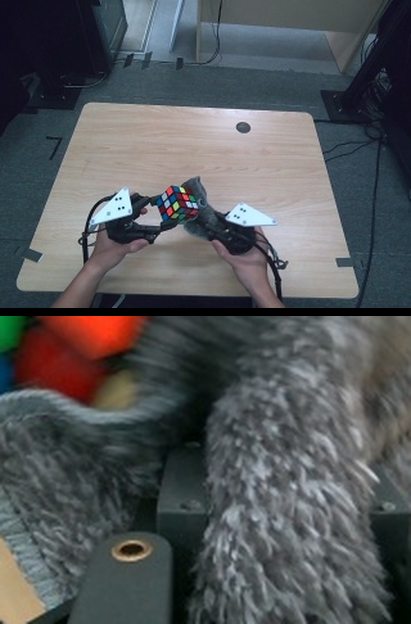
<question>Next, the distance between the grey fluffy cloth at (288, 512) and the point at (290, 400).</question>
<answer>I'd say 0.019 meters.</answer>
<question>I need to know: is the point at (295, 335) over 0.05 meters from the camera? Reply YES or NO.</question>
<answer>YES</answer>
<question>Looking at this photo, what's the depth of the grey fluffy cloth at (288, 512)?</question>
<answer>Close to 0.071 meters.</answer>
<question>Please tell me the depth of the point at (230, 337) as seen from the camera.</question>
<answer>0.087 meters or so.</answer>
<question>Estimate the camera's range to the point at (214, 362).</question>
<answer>Depth: 0.089 meters.</answer>
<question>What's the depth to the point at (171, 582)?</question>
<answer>It's about 0.066 meters away.</answer>
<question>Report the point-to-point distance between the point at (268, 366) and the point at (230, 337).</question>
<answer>0.010 meters</answer>
